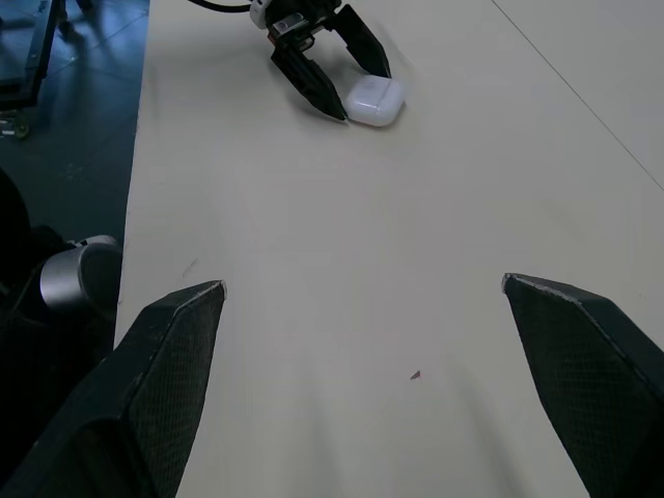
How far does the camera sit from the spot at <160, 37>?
roughly 41.3 cm
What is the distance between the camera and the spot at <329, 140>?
roughly 32.8 cm
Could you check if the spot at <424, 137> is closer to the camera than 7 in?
no
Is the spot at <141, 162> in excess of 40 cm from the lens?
no
